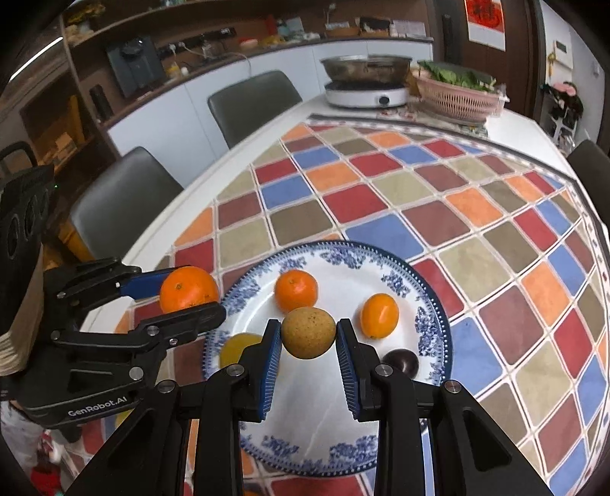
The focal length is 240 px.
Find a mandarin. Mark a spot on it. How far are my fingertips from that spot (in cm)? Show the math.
Where the fingertips would meet: at (310, 327), depth ≈ 12.9 cm
Mandarin: at (296, 290), depth ≈ 19.7 cm
Forward = object depth − fingertip depth = 19.7 − 12.9 = 6.8 cm
Right of the fingertips ≈ -1.2 cm
Down from the fingertips ≈ -1.3 cm
Total distance = √(forward² + right² + down²) = √(6.8² + (-1.2)² + (-1.3)²) = 7.0 cm
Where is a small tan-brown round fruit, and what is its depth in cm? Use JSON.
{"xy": [309, 333], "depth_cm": 10.7}
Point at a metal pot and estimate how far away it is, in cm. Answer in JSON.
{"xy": [366, 70], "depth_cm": 41.3}
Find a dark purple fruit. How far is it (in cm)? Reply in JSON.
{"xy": [400, 361], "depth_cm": 15.0}
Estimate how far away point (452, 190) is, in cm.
27.8
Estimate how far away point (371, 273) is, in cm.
21.8
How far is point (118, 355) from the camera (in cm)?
7.8
